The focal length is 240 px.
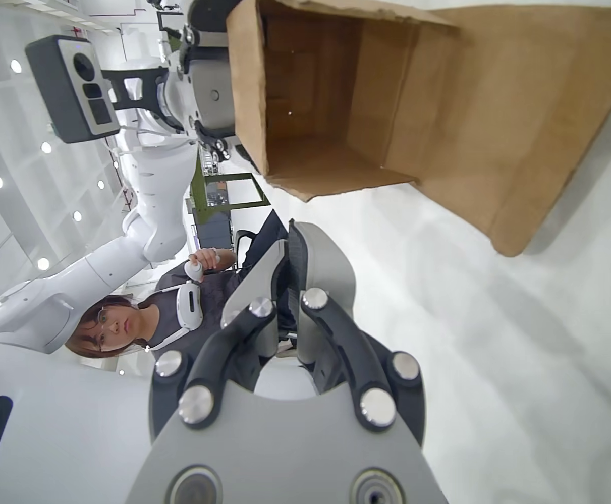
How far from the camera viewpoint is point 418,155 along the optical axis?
127 millimetres

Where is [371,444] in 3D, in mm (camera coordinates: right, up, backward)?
(15, -44, -55)

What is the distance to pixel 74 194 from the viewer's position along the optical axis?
4748mm

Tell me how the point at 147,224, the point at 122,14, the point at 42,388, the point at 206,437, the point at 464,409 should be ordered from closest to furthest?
the point at 206,437 → the point at 464,409 → the point at 42,388 → the point at 147,224 → the point at 122,14

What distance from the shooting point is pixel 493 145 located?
0.302ft

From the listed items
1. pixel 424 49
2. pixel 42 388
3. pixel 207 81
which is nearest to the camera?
pixel 424 49

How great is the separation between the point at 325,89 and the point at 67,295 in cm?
58.3

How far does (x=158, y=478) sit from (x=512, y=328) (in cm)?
13.0

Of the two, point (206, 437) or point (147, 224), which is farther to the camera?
point (147, 224)

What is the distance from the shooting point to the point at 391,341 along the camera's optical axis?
0.193 meters

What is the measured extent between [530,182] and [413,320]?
0.345 feet

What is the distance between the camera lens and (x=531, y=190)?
0.084 meters

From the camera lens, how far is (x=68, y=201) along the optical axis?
179.45 inches

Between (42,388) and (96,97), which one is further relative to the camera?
(42,388)

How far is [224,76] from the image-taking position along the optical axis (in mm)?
157

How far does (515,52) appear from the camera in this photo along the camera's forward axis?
0.076 metres

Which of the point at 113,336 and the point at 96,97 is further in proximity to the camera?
the point at 113,336

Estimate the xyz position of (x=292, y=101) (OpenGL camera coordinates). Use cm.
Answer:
(-1.0, 10.8, -16.4)

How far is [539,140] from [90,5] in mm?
7816

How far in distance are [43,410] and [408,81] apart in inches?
19.49

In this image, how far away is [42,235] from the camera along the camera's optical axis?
388.8cm

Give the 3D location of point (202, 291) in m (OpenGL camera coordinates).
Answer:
(-0.380, -0.143, -0.860)

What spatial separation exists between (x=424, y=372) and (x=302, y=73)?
0.713ft
